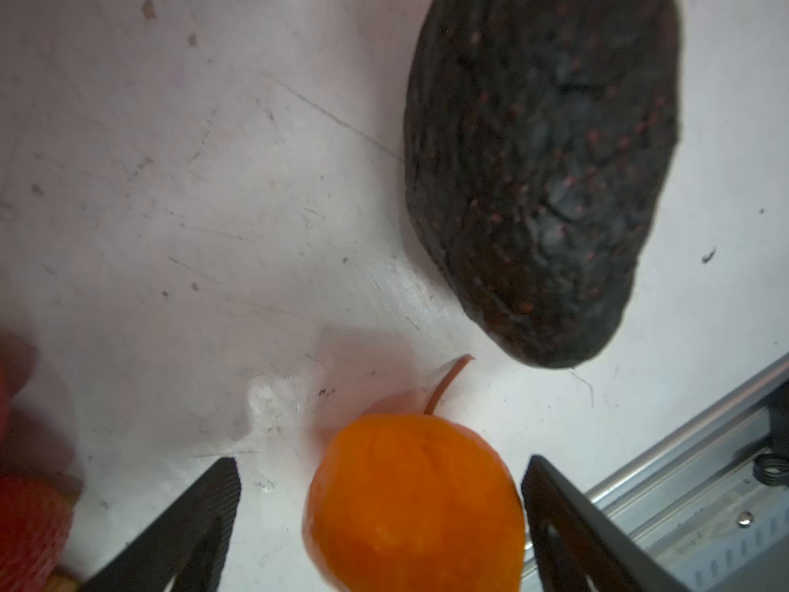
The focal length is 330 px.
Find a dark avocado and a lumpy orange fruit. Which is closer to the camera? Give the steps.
Dark avocado: at (542, 118), depth ≈ 5.6 cm
Lumpy orange fruit: at (414, 516), depth ≈ 7.8 cm
Depths: 5.6 < 7.8
Answer: dark avocado
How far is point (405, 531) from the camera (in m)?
0.077
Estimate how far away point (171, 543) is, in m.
0.066
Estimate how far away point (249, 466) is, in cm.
11.0
